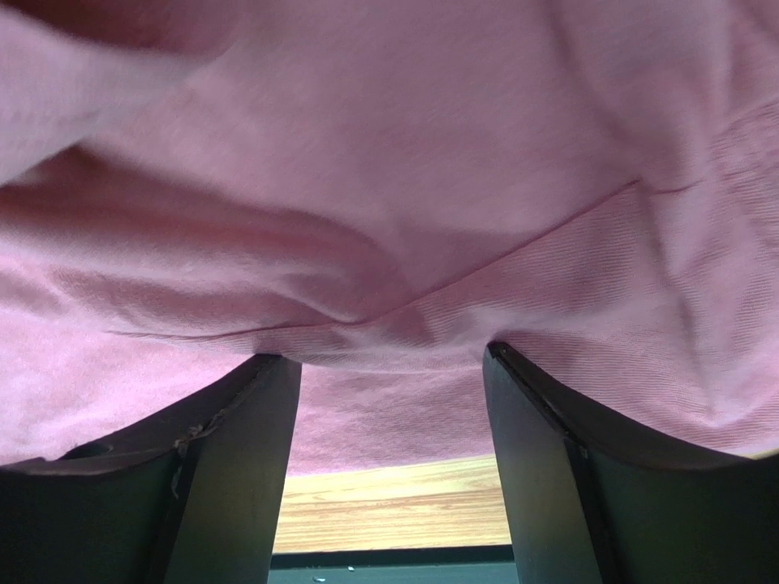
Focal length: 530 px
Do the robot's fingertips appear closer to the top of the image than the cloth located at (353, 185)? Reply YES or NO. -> NO.
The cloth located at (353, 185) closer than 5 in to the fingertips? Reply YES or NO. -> YES.
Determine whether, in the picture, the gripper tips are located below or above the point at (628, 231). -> Below.
